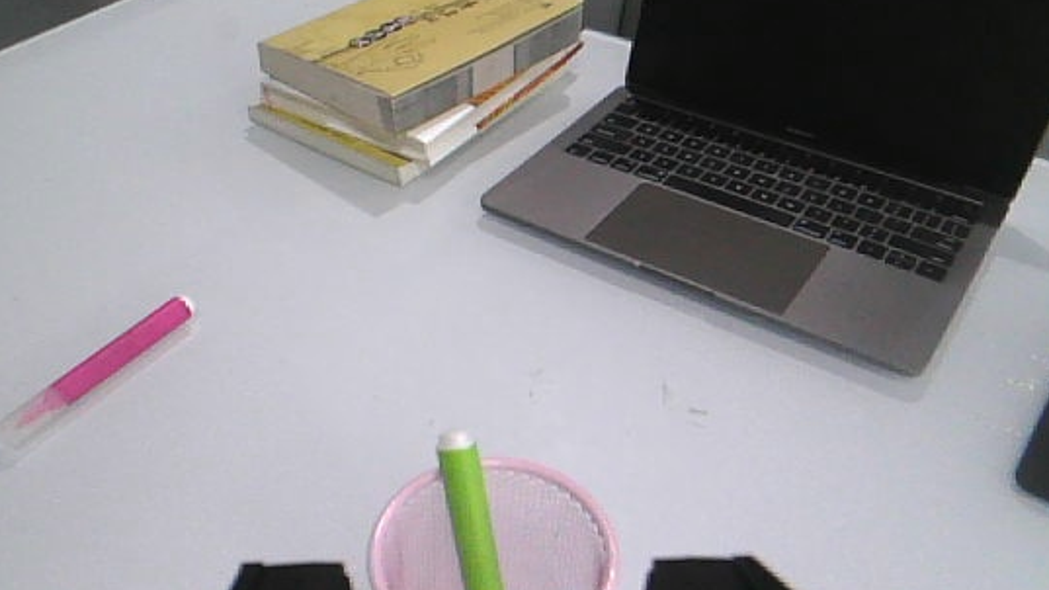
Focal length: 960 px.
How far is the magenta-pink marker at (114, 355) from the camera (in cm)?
52.2
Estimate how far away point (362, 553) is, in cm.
46.0
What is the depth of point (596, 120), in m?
0.739
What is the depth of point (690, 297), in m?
0.600
